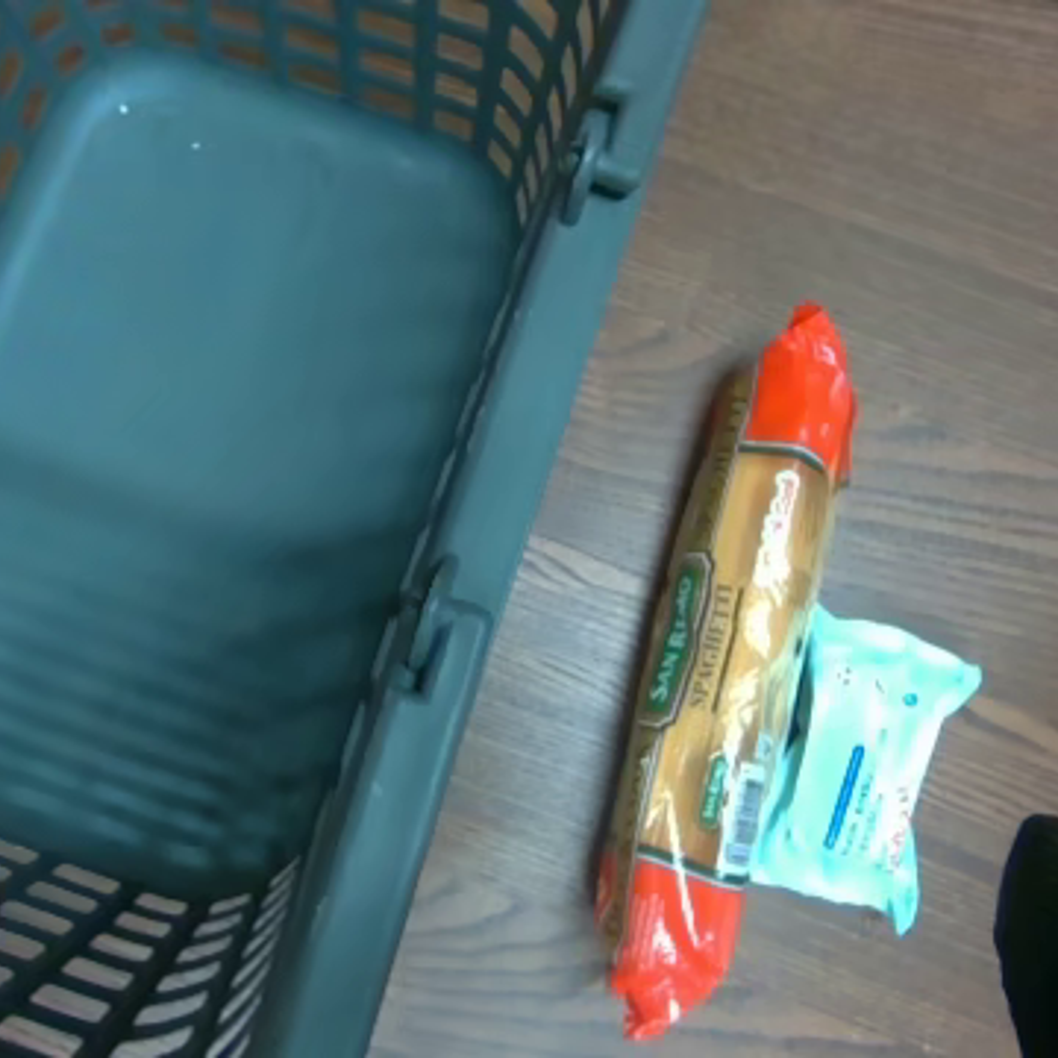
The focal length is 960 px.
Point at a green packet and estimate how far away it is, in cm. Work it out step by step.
Position in the image: (883, 686)
Edges: (827, 898), (901, 632)
Span in the image = sqrt((901 - 827)**2 + (898 - 632)**2) = 276 px
Physical span ~ 12.2 cm
Depth = focal length * physical span / span in the image = 960 * 12.2 / 276 = 42.4 cm
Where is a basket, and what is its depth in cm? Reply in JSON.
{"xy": [74, 304], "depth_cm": 44.1}
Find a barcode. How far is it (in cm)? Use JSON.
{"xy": [753, 783], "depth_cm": 39.0}
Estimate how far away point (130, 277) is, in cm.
44.4
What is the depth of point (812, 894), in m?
0.439
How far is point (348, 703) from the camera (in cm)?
42.0
